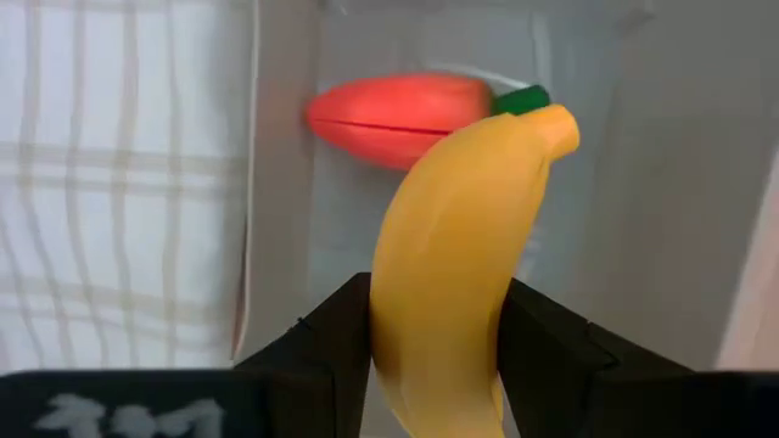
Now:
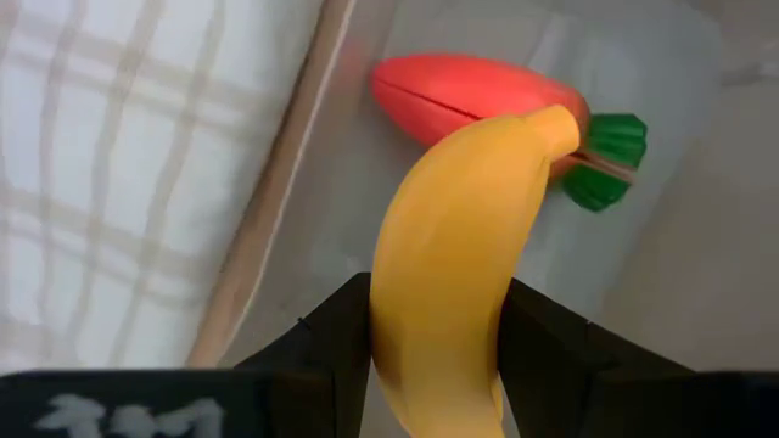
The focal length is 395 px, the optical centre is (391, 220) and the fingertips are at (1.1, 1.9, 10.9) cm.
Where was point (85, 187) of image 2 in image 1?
[113, 270]
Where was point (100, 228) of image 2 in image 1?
[129, 298]
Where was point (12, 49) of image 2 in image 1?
[36, 175]
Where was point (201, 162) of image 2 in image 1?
[193, 223]
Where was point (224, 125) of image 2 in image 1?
[203, 189]
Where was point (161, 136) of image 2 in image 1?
[157, 212]
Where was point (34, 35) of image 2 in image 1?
[49, 161]
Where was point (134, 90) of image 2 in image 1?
[129, 182]
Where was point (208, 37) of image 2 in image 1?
[173, 123]
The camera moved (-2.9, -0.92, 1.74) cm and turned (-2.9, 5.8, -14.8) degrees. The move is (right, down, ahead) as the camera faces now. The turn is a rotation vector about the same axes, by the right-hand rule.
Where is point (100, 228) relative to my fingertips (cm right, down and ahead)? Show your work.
Same point in image 1: (129, 298)
Lens distortion: small
Corrected for the turn = (129, 298) rotated by (2.9, -5.8, 14.8) degrees = (59, 203)
Shift in x = 59 - 100 = -41 px
Pixels from centre = 59 - 391 = -332 px
Depth = (focal length * move right - pixels from centre * move ahead) / shift = (395 * (-2.9) - (-332) * 1.74) / (-41) = (-1145.5 - (-577.68)) / (-41) = -567.82 / (-41) = 13.8 cm
Right of the camera ~ -10.3 cm
Down from the camera ~ 0.3 cm
From the fingertips = (right, down, depth) - fingertips = (-10.3, 0.3, 13.8) - (1.1, 1.9, 10.9) = (-11.4, -1.6, 2.9) cm
Would the fingertips close on that exact spot? no
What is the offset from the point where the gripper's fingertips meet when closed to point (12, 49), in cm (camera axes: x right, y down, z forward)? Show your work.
Same point in image 1: (36, 175)
Lens distortion: small, but the point shifts too little to triangulate reliably
Estimated depth ~ 12.8 cm
Right of the camera = (x - centre x) * depth / focal length = (12 - 391) * 12.8 / 395 = -12.3 cm
Down from the camera = (y - centre y) * depth / focal length = (49 - 220) * 12.8 / 395 = -5.5 cm
From the fingertips = (right, down, depth) - fingertips = (-12.3, -5.5, 12.8) - (1.1, 1.9, 10.9) = (-13.4, -7.4, 1.9) cm
Would the fingertips close on that exact spot? no
